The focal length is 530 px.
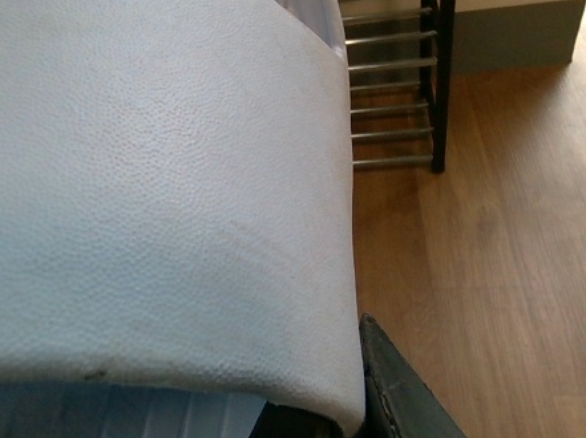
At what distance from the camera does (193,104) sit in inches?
2.70

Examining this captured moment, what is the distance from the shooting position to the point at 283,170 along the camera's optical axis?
74 millimetres

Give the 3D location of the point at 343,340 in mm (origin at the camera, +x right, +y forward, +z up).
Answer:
(7, 75, -17)

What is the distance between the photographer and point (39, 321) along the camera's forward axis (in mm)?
54

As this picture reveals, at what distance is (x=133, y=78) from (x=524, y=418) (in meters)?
0.568

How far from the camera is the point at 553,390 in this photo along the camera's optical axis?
540 millimetres

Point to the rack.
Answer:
(405, 64)

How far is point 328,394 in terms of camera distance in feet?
0.231

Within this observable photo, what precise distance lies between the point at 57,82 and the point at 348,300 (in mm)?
50

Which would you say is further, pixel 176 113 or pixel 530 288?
pixel 530 288

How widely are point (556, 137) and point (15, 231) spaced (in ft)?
2.695

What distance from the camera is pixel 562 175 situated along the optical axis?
0.711 meters

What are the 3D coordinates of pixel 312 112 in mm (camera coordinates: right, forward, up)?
(3, 87, 18)

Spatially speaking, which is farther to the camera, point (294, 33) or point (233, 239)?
point (294, 33)

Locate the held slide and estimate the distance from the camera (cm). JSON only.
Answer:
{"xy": [114, 155], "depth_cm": 6.1}

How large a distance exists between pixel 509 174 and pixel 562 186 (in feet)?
0.227

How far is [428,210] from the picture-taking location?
70.5 centimetres

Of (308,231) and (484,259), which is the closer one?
(308,231)

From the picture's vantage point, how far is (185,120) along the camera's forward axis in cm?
6.7
